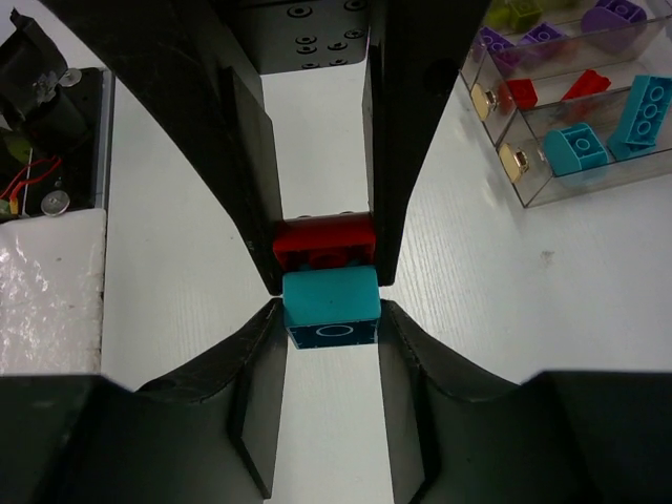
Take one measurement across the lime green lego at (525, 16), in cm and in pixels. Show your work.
True size ≈ 3.8 cm
Edges: (510, 16), (540, 16)
Size in pixels = 540 − 510 = 30 px
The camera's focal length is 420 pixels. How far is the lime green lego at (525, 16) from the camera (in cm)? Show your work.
Distance = focal length × true size / size in pixels = 420 × 3.8 / 30 = 53.2 cm
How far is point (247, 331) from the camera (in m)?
0.111
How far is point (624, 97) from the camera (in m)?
0.423
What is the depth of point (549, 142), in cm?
43.1
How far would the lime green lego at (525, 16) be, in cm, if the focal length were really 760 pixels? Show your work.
Distance = focal length × true size / size in pixels = 760 × 3.8 / 30 = 96.3 cm
